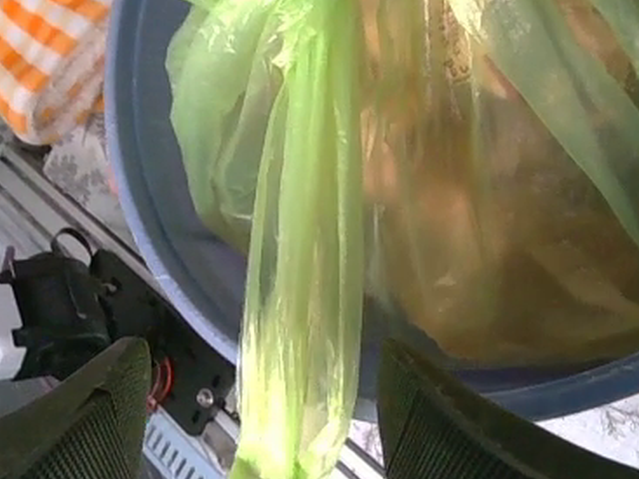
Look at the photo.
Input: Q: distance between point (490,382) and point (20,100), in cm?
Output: about 54.7 cm
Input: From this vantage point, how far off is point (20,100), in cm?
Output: about 59.4 cm
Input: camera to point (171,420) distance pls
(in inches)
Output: about 21.7 in
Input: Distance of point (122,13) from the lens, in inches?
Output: about 9.9 in
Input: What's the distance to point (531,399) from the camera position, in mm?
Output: about 160 mm
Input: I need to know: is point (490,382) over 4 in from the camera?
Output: yes
